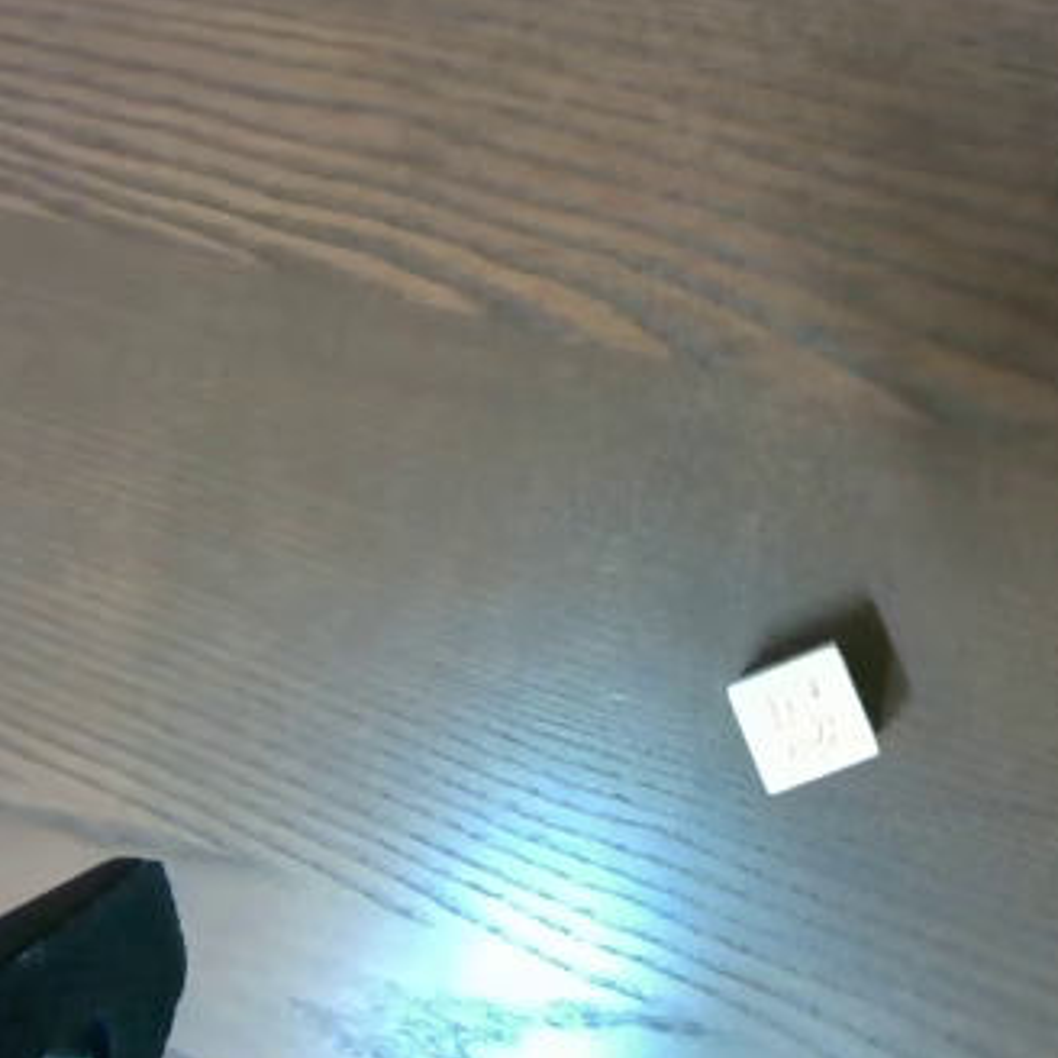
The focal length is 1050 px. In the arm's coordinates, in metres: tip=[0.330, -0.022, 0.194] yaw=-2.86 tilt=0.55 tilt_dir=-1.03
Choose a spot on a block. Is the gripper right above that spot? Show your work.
Block: pixel (804, 720)
Where the gripper would land: (753, 728)
Offset right in the picture ≈ 0.013 m
Offset up in the picture ≈ 0.002 m
Picture right, in the arm's axes = (cos(yaw), sin(yaw)) = (cos(-2.86), sin(-2.86)) = (-0.961, -0.278)
Picture up, in the arm's axes = (-sin(yaw), cos(yaw)) = (0.278, -0.961)
Move = offset right × picture right + offset up × picture up = 0.013 × (-0.961, -0.278) + 0.002 × (0.278, -0.961) = (-0.012, -0.006) m
Goal = tip + move = (0.330, -0.022) + (-0.012, -0.006) = (0.318, -0.028) m
Distance to move = √((-0.012)² + (-0.006)²) = 0.013 m
Lined up (within 0.02 m)? 0.013 < 0.02, so yes
